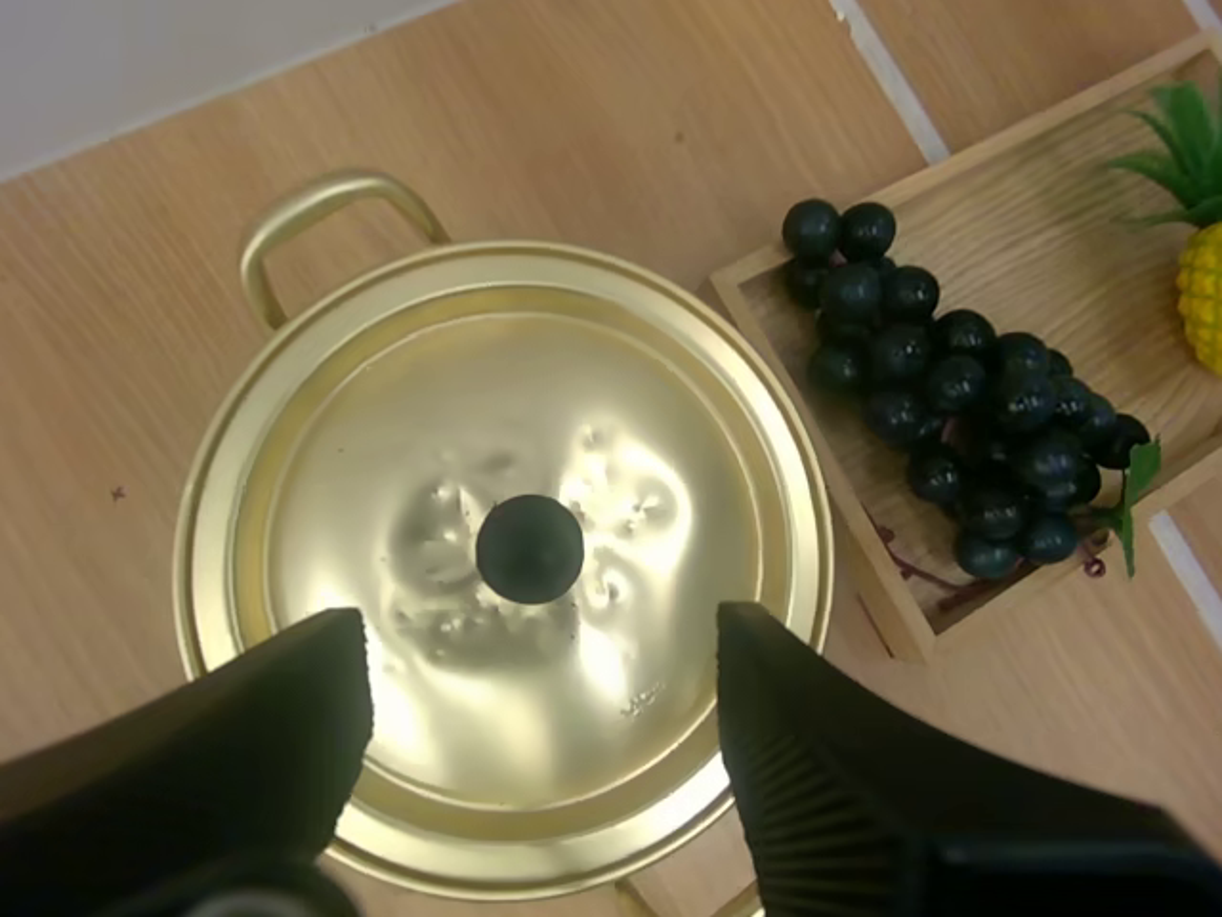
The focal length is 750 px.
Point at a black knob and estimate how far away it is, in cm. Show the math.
Location: (527, 547)
Opposite edges: (528, 493), (528, 604)
Apparent size = 604 − 493 = 111 px
Real size ≈ 2.5 cm
Depth = focal length × real size / apparent size = 750 × 2.5 / 111 = 16.9 cm
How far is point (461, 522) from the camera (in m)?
0.190
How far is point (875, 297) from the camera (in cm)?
25.1
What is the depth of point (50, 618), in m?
0.241
